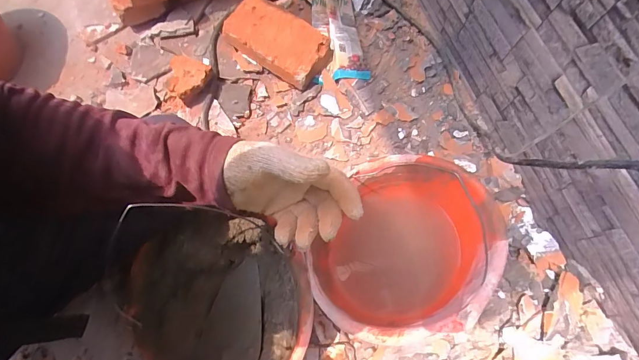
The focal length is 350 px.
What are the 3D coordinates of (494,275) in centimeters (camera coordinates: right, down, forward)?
(20.5, 11.1, 41.6)

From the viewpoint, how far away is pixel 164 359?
41.8 centimetres

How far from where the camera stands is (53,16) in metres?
0.74

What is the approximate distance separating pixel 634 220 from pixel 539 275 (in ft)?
0.53

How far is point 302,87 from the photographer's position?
67.8 cm

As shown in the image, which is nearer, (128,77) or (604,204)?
(604,204)

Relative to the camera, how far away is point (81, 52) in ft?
2.37

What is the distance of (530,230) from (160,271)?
1.877 feet

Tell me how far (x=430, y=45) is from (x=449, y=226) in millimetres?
394

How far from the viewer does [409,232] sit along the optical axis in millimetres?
577

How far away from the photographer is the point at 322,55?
667 millimetres

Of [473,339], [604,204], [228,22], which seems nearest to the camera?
[604,204]

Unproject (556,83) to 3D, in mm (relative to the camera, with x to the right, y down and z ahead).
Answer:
(324, -132, 488)

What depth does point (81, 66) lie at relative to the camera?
2.307 feet

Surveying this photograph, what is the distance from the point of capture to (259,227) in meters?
0.48

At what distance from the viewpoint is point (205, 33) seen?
715 millimetres

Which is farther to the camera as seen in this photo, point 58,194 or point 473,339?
point 473,339

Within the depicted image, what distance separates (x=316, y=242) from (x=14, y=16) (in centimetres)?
82.4

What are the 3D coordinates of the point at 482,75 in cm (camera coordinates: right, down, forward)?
(29.1, -18.7, 63.5)

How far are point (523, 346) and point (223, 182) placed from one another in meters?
0.49

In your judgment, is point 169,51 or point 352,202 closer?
point 352,202

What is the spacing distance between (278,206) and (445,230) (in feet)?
0.99

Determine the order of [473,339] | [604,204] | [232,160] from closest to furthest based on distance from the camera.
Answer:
[232,160], [604,204], [473,339]
